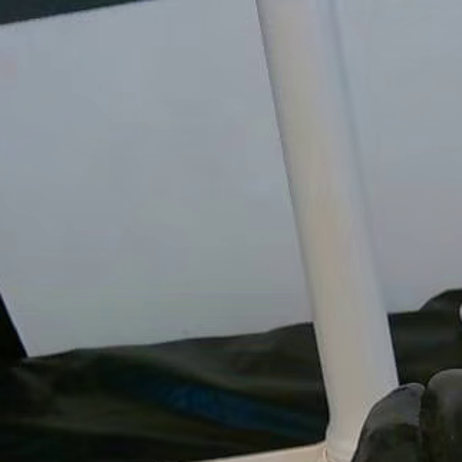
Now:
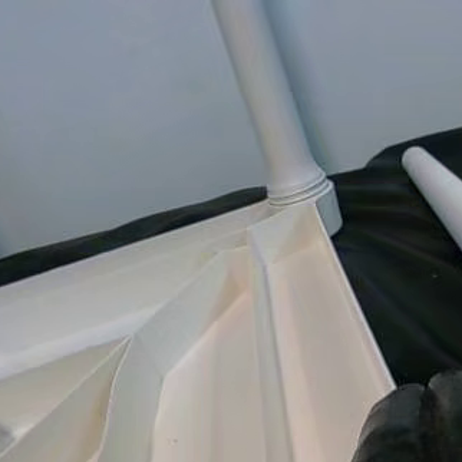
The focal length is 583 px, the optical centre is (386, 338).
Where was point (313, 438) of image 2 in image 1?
out of view
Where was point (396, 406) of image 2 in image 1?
on the gripper
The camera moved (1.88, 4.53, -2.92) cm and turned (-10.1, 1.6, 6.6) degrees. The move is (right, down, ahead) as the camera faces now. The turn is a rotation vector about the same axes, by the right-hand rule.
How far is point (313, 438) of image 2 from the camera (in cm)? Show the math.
In image 1: out of view, so can't triangulate
Estimated depth ≈ 20.7 cm
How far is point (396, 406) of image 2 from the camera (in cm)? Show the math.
In image 1: it moves with the camera, so can't triangulate
Estimated depth ≈ 8.1 cm
